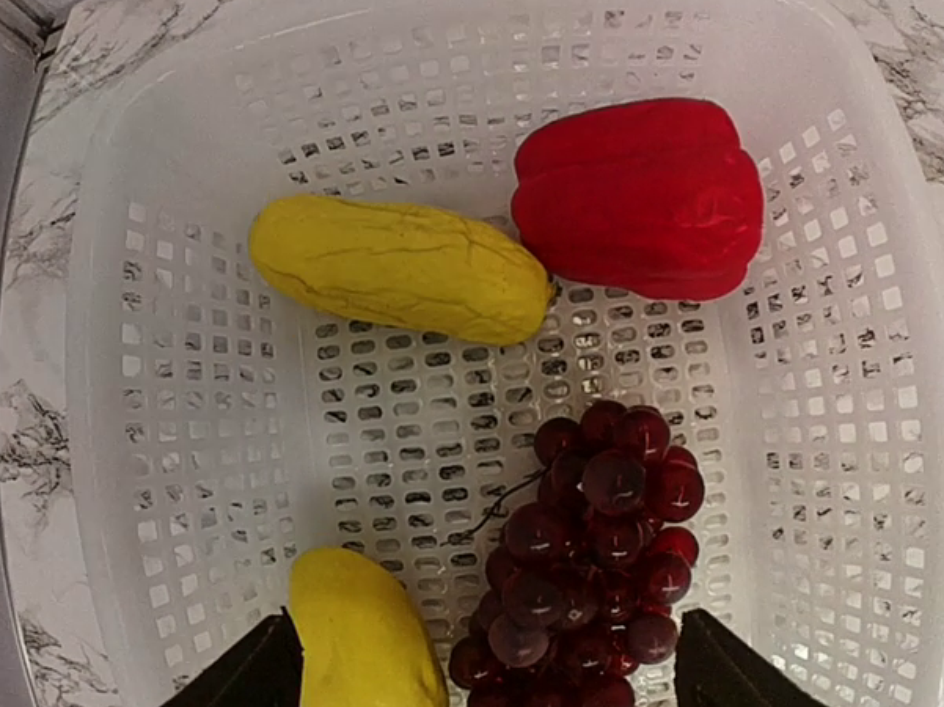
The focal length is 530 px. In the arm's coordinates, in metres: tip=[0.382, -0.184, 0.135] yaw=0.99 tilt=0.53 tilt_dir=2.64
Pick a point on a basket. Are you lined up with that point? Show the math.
Basket: pixel (253, 429)
Going straight down, the gripper lands at: (497, 547)
Offset right in the image ≈ -0.097 m
Offset up in the image ≈ 0.040 m
Image right, in the arm's axes = (cos(yaw), sin(yaw)) = (cos(0.99), sin(0.99)) = (0.549, 0.836)
Image up, in the arm's axes = (-sin(yaw), cos(yaw)) = (-0.836, 0.549)
Move = offset right × image right + offset up × image up = -0.097 × (0.549, 0.836) + 0.040 × (-0.836, 0.549) = (-0.087, -0.059) m
Goal = tip + move = (0.382, -0.184) + (-0.087, -0.059) = (0.295, -0.243) m
Distance to move = √((-0.087)² + (-0.059)²) = 0.105 m
Lined up (within 0.02 m)? 0.105 ≥ 0.02, so no
